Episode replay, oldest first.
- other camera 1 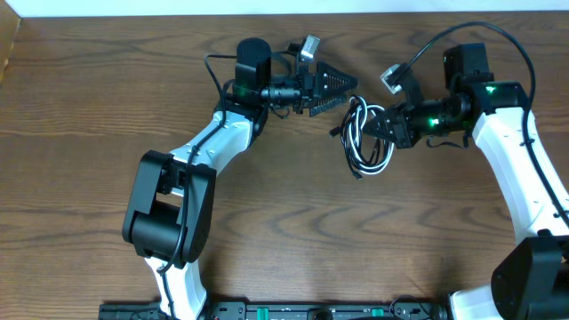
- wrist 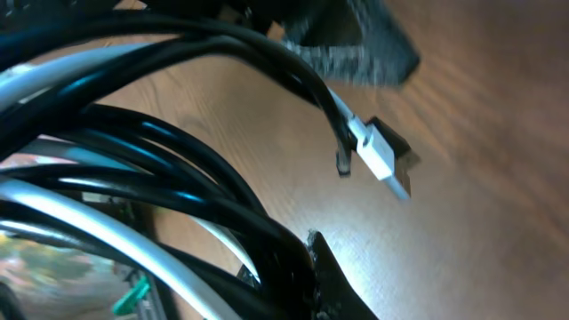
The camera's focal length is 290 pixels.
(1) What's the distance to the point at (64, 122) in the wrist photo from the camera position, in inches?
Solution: 3.0
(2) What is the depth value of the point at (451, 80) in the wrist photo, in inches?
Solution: 10.7
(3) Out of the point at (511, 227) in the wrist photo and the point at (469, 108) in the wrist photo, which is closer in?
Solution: point at (511, 227) in the wrist photo
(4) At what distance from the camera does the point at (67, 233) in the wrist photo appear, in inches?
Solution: 2.8
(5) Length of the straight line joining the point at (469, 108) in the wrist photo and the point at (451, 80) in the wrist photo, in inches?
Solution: 1.3
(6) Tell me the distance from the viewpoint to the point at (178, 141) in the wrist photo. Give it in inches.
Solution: 3.6
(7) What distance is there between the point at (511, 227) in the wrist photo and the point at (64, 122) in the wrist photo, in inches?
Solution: 11.2
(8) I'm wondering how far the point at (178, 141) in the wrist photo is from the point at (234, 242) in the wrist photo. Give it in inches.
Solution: 1.4
